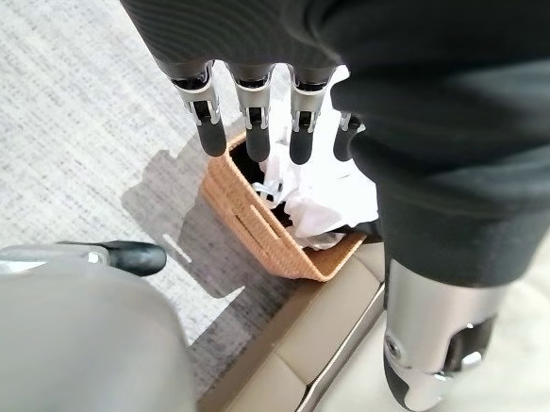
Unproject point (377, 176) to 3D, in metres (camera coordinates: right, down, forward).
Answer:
(0.021, -0.006, 0.061)

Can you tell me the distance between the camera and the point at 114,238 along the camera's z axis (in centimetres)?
54.1

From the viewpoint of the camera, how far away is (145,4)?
7.0 cm

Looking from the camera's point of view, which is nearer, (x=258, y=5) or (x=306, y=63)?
(x=258, y=5)

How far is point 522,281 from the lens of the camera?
0.41 meters

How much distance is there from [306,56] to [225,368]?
642mm

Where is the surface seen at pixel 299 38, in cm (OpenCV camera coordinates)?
(0.5, -3.5, 6.4)

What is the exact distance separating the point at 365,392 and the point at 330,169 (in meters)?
0.31

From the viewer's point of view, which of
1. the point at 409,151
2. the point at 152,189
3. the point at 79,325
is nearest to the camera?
the point at 409,151

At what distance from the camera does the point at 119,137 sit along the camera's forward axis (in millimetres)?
569

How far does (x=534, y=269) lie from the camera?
41.3 cm

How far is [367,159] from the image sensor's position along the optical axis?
64 mm

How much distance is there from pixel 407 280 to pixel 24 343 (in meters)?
0.20

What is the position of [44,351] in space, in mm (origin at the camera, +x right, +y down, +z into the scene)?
(-128, 81, 158)

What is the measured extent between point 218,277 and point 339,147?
513 mm

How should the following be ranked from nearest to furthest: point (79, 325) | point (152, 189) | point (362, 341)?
point (79, 325)
point (362, 341)
point (152, 189)

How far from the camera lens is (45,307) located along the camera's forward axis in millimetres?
193

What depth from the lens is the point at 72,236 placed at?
1.692 ft

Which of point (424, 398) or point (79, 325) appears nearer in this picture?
point (424, 398)

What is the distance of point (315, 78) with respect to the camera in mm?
122

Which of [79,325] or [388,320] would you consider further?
[79,325]

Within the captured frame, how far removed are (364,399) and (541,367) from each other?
214mm

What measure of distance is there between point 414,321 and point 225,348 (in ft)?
1.96
